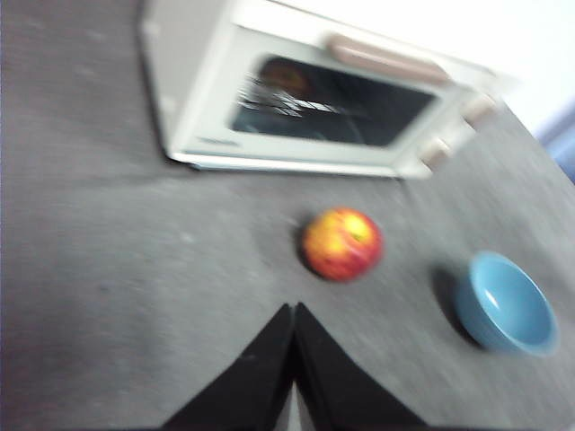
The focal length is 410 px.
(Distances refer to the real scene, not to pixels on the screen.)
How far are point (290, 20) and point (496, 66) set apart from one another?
256mm

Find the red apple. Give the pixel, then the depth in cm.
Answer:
[341,244], 39.0 cm

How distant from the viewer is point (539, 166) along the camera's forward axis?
918 mm

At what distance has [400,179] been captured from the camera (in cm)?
61.7

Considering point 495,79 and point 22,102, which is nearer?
point 22,102

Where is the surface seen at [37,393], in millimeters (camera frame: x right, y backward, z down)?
(-164, -261, 114)

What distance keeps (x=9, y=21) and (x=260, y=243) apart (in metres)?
0.36

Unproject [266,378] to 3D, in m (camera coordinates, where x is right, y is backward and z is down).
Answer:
(-0.006, -0.081, 0.032)

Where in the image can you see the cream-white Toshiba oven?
[305, 98]

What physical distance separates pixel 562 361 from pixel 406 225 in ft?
0.88

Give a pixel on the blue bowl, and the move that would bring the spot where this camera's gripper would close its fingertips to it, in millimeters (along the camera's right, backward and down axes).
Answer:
(504, 304), offset (263, -393, 82)

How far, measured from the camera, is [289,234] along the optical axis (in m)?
0.44

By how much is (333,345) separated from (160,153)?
0.38 m

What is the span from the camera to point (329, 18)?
1.036 feet

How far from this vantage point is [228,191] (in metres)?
0.44

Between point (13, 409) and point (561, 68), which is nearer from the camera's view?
point (13, 409)

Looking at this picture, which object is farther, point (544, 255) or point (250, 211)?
point (544, 255)

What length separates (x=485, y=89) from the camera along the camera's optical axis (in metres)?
0.46

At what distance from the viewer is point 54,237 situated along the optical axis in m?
0.33

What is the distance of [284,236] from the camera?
439mm
